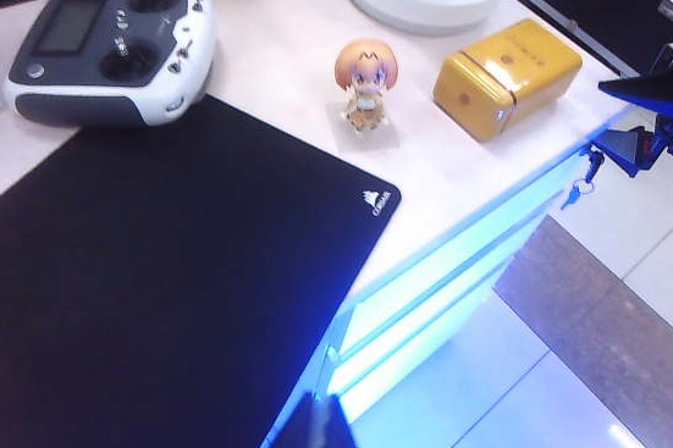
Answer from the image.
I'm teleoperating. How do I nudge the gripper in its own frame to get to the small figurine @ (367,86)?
Left: 0.001 metres / down: 0.082 metres / forward: 0.398 metres.
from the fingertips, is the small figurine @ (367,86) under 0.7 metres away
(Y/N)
Y.
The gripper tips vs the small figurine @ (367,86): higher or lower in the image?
Lower.
